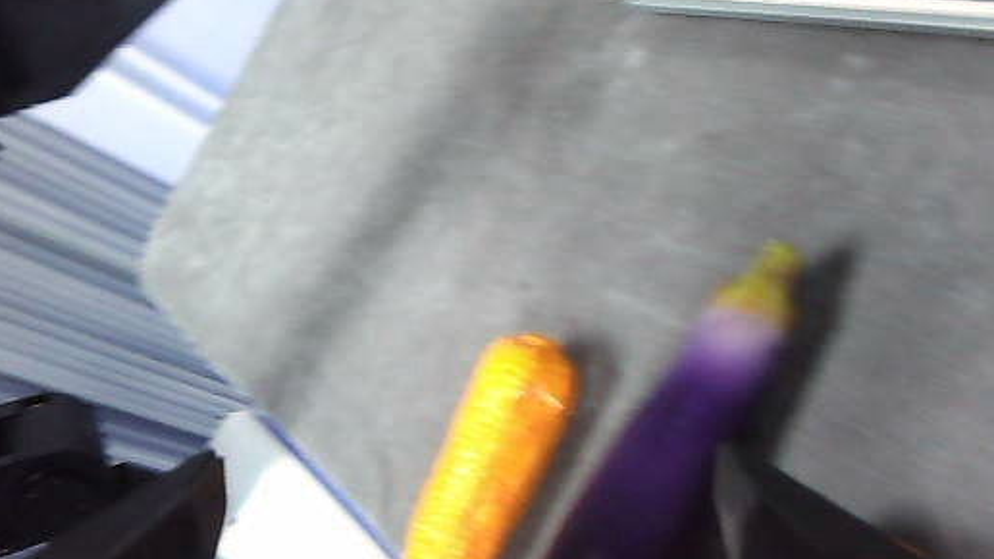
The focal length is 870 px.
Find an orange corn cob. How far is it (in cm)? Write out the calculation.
Pixel: (507, 426)
Edge pixels: (437, 457), (530, 499)
Size in pixels = √((530 - 437)² + (499 - 457)²) = 102 px
True size ≈ 4.6 cm
Depth = focal length × true size / size in pixels = 870 × 4.6 / 102 = 39.2 cm
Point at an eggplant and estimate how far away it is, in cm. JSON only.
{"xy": [623, 538], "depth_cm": 31.8}
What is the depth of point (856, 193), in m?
0.346
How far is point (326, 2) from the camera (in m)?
0.776
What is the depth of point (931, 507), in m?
0.284
